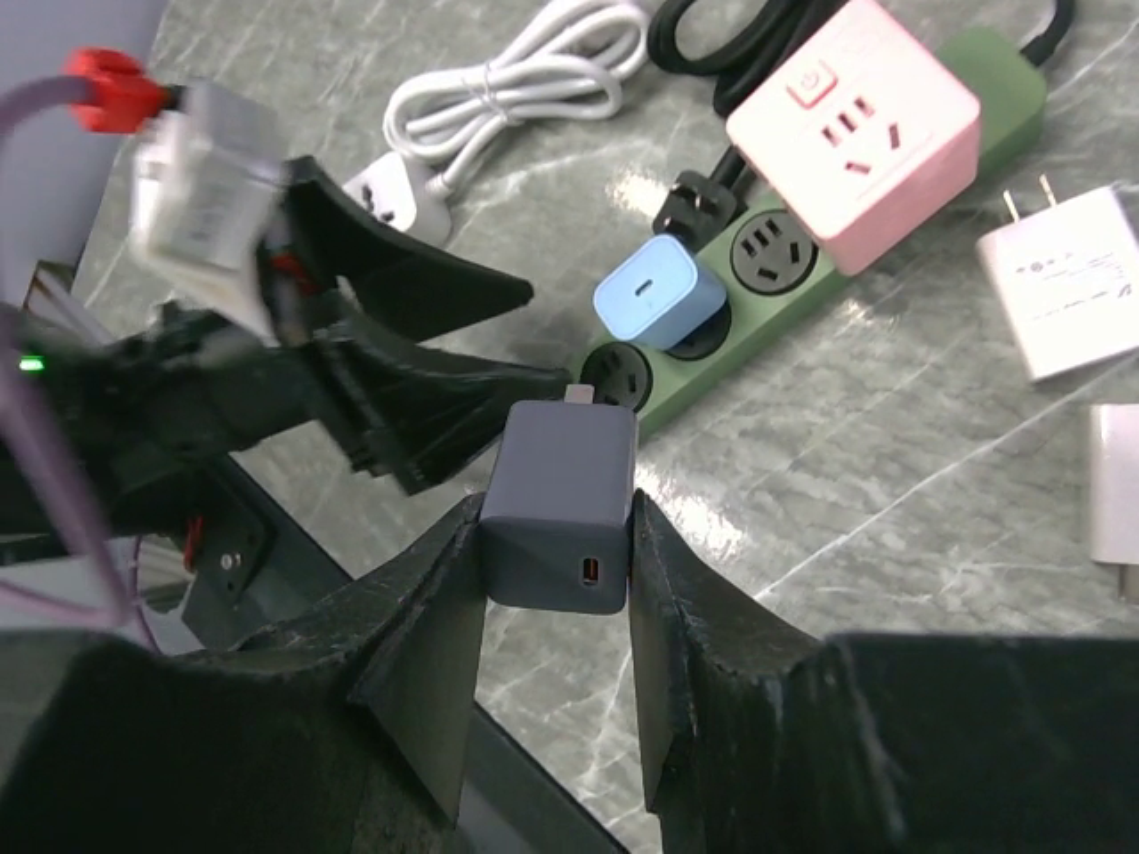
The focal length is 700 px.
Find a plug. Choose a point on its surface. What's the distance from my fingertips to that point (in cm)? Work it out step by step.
Where the fingertips would meet: at (557, 510), depth ~ 14.9 cm
Plug: at (556, 550), depth ~ 12.7 cm
Forward = object depth - fingertip depth = 12.7 - 14.9 = -2.2 cm
Right of the fingertips ~ 0.1 cm
Down from the fingertips ~ 0.5 cm
Straight-line distance = sqrt(forward**2 + right**2 + down**2) = sqrt((-2.2)**2 + 0.1**2 + 0.5**2) = 2.3 cm
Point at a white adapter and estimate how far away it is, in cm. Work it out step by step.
Position in the image: (1061, 265)
Edge pixels: (1042, 211), (1100, 360)
Size in pixels = sqrt((1100 - 1042)**2 + (360 - 211)**2) = 160 px
Physical size ~ 5.8 cm
Distance = focal length * physical size / size in pixels = 700 * 5.8 / 160 = 25.4 cm
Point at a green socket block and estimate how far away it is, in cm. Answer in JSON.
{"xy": [776, 274], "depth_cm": 29.3}
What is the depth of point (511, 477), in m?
0.13
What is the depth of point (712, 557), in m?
0.34
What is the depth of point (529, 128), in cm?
39.0
